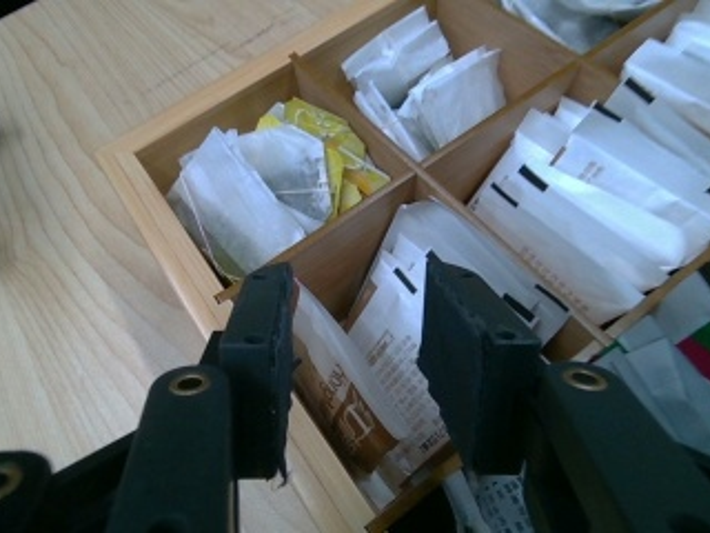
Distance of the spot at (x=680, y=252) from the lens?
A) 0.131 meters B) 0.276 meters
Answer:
A
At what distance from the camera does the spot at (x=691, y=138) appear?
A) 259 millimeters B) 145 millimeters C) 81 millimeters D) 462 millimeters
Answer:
B
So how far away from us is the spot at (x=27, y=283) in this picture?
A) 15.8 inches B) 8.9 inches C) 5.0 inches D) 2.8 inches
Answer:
B
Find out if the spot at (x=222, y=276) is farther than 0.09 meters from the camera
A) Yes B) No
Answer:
A
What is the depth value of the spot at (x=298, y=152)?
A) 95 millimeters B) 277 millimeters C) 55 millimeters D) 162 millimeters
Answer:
D
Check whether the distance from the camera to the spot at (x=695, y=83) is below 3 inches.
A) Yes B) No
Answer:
B
